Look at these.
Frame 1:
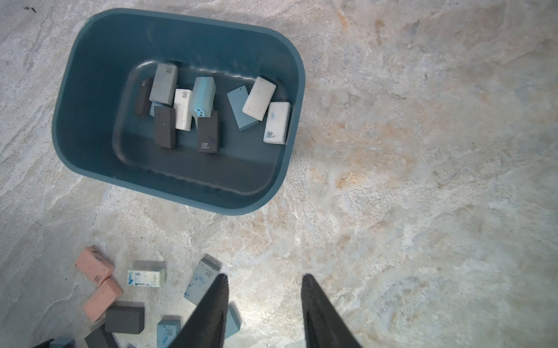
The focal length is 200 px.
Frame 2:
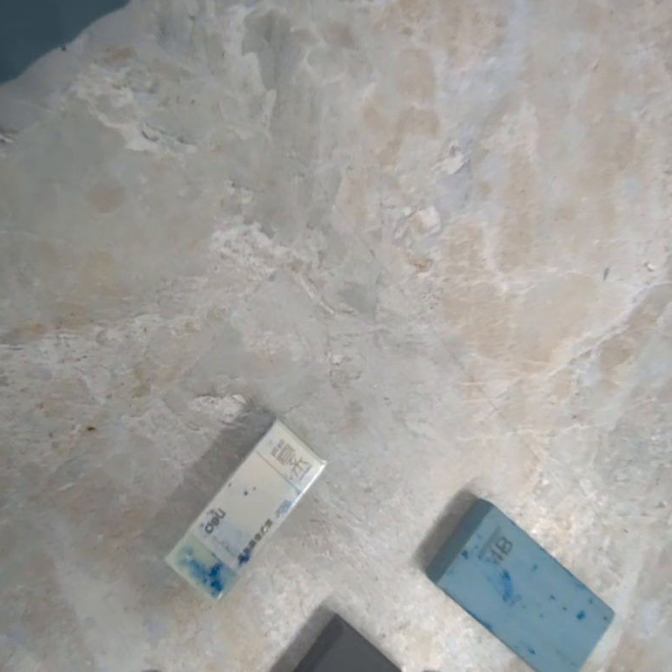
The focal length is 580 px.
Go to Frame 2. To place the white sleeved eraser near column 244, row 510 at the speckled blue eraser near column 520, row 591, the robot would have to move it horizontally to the right in the image.
